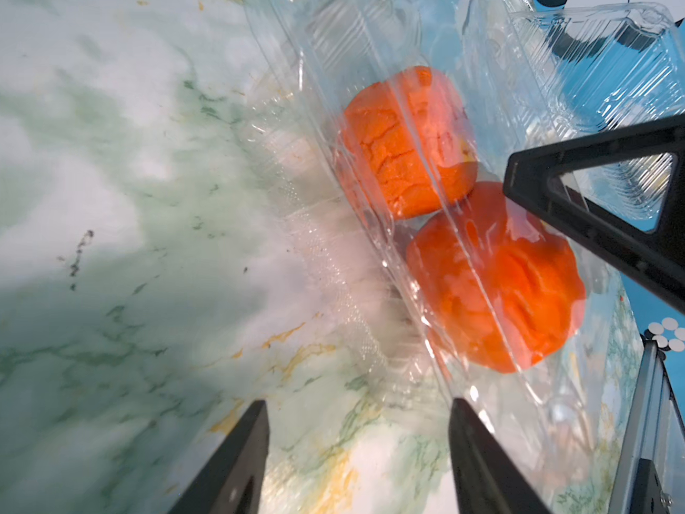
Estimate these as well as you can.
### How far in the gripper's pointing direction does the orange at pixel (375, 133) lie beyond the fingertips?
8 centimetres

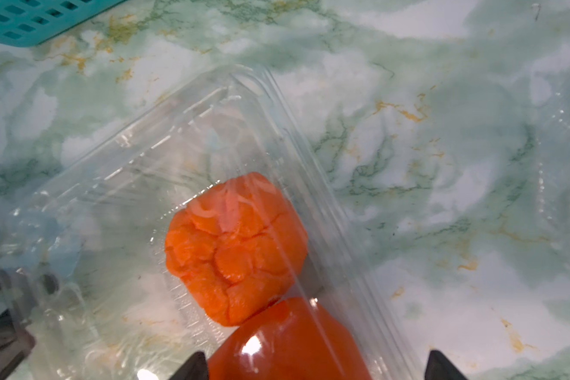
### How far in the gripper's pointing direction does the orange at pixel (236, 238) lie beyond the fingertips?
5 centimetres

